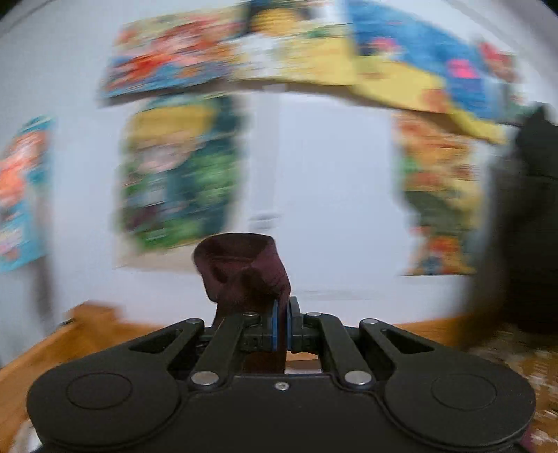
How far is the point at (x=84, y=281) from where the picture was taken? ~17.3 in.
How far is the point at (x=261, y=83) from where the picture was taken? ~17.7 in.
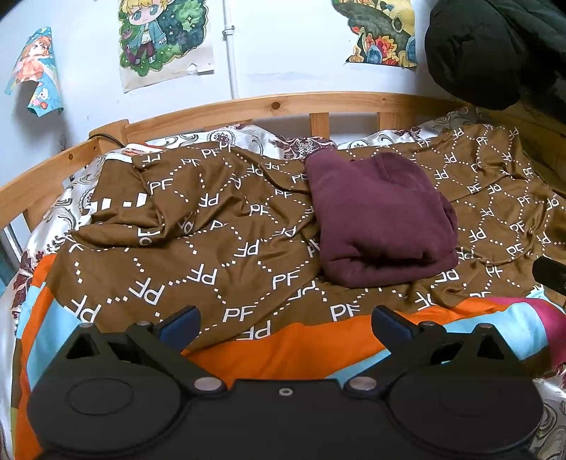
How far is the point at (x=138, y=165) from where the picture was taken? ~13.8 in.
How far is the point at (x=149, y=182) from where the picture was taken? ~12.4 in.
